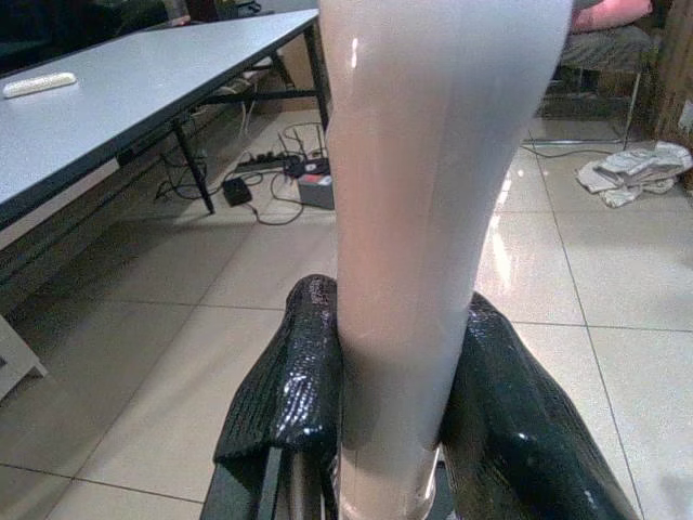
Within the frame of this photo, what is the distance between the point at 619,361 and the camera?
3.002ft

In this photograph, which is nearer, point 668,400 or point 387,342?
point 387,342

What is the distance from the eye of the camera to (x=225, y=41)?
98.7 centimetres

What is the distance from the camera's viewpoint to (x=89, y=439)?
949mm

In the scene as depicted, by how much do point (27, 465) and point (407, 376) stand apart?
46.37 inches

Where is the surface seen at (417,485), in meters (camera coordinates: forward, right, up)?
(0.092, 0.014, -0.047)

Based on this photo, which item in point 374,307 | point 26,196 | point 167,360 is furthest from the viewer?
point 167,360

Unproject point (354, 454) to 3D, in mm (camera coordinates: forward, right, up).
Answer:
(83, 1, -36)

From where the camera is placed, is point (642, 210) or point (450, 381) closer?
point (450, 381)

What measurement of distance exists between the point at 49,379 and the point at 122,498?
1.465 feet

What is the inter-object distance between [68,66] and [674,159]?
1.669m

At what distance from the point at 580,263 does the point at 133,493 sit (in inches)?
45.52

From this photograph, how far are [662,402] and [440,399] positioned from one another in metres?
0.995

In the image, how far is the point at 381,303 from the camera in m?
0.061

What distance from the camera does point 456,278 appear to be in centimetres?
6.0

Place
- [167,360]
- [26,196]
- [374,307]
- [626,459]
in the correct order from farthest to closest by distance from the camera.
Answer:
[167,360] → [626,459] → [26,196] → [374,307]

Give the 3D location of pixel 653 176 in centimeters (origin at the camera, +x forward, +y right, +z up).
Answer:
(132.5, 92.2, 26.6)

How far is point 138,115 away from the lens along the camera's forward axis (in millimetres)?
615

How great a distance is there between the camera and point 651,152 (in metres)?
1.361

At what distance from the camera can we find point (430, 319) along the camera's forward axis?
6.2cm

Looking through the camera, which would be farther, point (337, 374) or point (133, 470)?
point (133, 470)

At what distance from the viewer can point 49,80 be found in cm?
84.5

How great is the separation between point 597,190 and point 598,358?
0.668 m
